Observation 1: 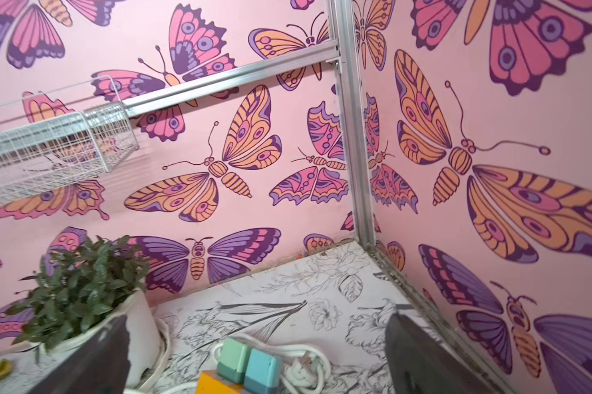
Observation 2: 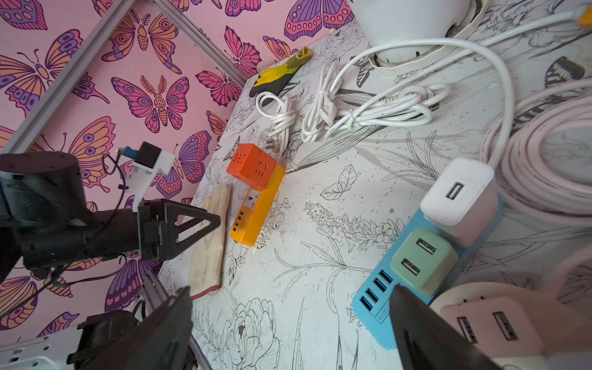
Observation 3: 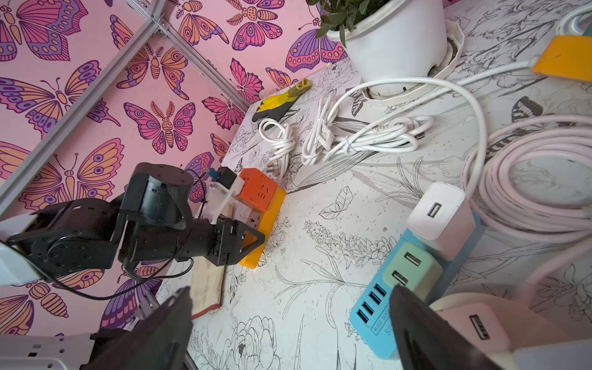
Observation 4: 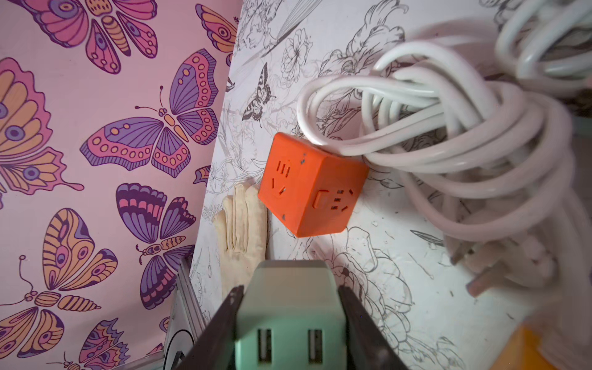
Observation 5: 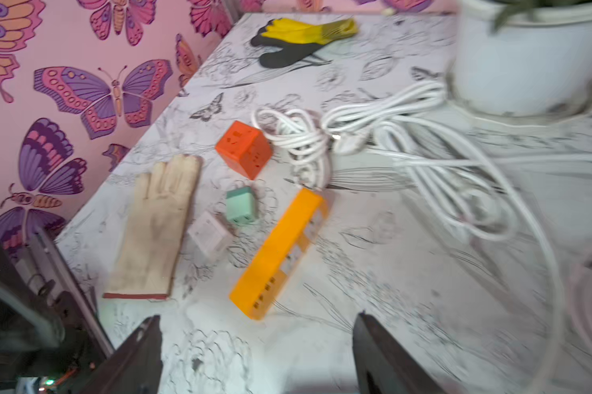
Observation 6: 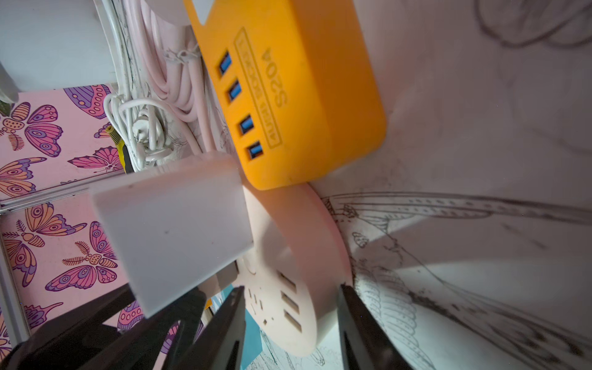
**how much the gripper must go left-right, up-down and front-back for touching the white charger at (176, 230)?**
left 4.3 cm, up 3.9 cm and back 0.2 cm

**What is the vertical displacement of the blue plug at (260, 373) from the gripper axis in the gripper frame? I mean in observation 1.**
down 29.2 cm

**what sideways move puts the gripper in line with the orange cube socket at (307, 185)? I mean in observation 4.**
right 1.0 cm

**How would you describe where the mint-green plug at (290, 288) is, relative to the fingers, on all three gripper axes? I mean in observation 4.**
left 0.1 cm, up 1.5 cm and back 0.6 cm

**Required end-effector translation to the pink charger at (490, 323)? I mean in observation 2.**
right 11.4 cm, down 3.3 cm and forward 1.1 cm

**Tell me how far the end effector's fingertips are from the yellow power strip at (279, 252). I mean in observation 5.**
22.5 cm

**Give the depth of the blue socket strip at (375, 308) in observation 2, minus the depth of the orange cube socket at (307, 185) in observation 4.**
5.7 cm

